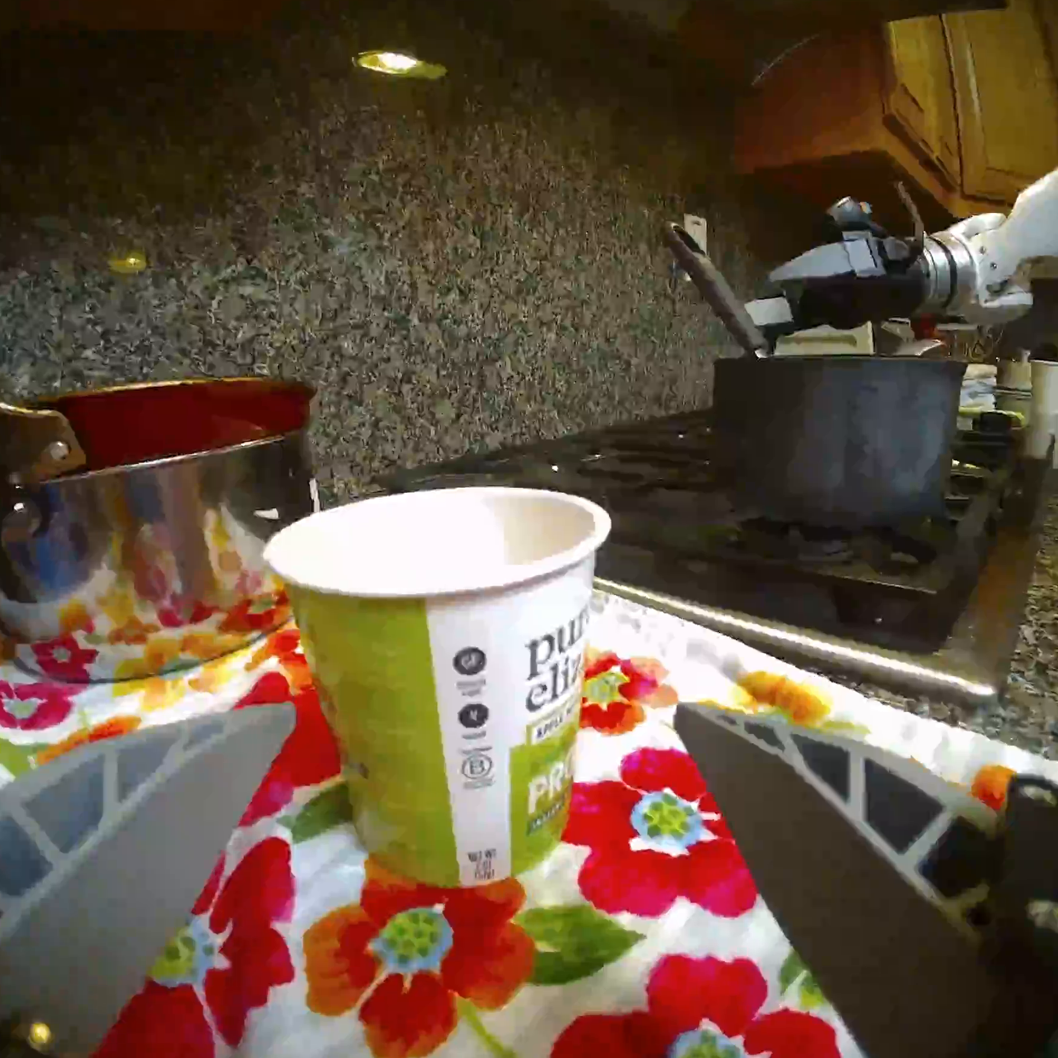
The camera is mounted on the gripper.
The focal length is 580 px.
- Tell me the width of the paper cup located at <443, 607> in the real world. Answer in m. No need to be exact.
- Approximately 0.07 m.
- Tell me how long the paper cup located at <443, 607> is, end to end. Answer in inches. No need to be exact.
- That's around 4 in.
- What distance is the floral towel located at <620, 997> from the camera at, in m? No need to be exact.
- The floral towel located at <620, 997> sits about 0.12 m away.
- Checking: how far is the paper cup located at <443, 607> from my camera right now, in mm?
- About 118 mm from the camera.
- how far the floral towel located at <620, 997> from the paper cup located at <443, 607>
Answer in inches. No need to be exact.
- Estimated: 4 in.
